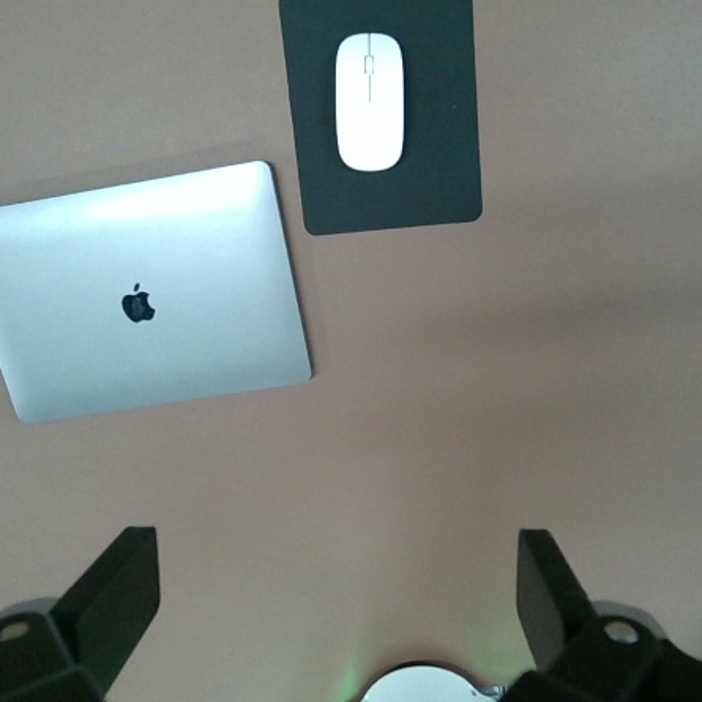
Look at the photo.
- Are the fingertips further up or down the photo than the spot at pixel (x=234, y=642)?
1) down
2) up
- 2
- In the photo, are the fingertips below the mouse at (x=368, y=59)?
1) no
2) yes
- 2
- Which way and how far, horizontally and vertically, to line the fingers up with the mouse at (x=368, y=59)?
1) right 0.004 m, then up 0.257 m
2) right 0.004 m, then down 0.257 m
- 1
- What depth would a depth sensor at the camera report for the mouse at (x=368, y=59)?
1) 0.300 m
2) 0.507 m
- 2
